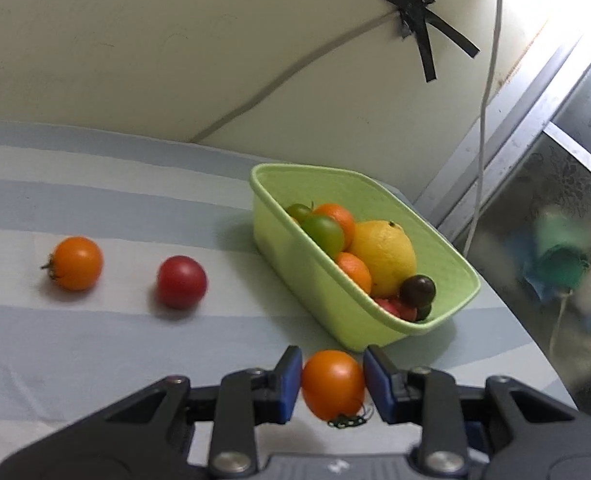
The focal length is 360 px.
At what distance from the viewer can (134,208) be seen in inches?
9.85

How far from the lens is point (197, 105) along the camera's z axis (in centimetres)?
36.8

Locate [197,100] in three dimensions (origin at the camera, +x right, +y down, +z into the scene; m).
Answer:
(-0.110, -0.153, 0.365)

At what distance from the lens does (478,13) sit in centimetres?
39.0

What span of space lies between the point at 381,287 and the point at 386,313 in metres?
0.067

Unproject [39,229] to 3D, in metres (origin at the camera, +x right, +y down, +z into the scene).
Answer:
(-0.165, -0.011, 0.189)

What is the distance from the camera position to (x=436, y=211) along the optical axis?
2.035 ft

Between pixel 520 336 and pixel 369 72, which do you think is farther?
pixel 369 72

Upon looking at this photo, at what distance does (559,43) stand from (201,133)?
0.578 metres

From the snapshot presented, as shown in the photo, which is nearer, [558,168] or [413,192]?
[558,168]

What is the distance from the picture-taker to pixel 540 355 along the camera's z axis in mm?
352

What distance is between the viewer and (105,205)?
0.238 metres

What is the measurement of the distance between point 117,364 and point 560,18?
739mm

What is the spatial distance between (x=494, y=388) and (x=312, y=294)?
6.10 inches

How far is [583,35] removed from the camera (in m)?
0.395

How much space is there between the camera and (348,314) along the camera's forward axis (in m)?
0.207

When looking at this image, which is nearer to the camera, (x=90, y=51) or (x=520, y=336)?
(x=90, y=51)

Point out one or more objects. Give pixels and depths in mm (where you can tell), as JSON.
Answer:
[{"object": "orange tomato", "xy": [333, 391], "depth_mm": 132}, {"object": "striped bed", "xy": [15, 326]}, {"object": "lemon", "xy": [385, 255], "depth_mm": 247}, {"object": "green basket", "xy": [463, 294]}]
